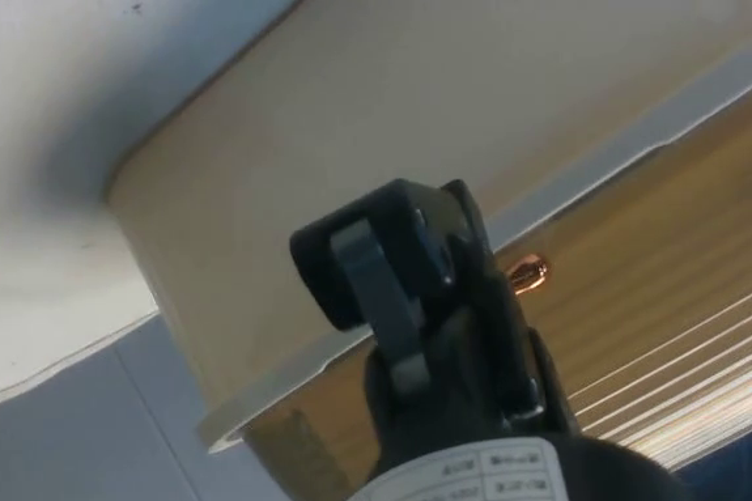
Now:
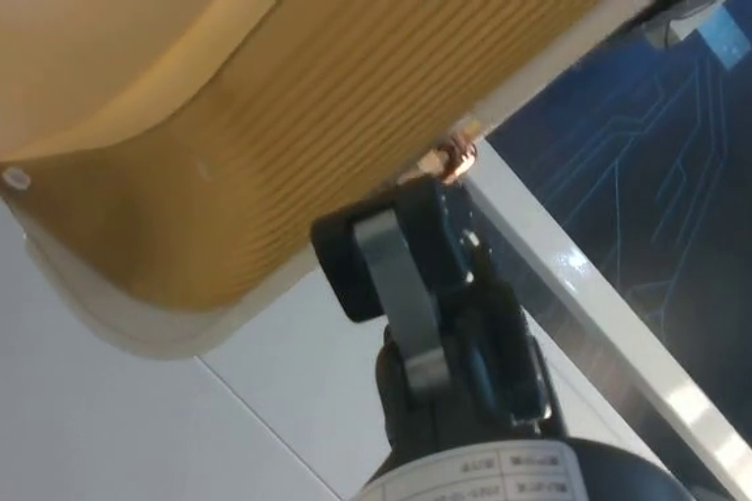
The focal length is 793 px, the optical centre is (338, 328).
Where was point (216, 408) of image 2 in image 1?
out of view
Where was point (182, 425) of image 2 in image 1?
out of view
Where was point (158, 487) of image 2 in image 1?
out of view
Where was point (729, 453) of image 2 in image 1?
out of view
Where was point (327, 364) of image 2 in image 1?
out of view
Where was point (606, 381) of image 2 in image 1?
out of view
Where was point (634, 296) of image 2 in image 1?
out of view
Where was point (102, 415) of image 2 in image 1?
out of view
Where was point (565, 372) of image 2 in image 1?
out of view
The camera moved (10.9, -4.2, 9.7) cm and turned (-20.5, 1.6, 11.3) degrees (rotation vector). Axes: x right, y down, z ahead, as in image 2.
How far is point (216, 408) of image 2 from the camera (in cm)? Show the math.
In image 1: out of view, so can't triangulate
Depth ≈ 123.3 cm
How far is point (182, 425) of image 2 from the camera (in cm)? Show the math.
In image 1: out of view, so can't triangulate
Depth ≈ 122.7 cm
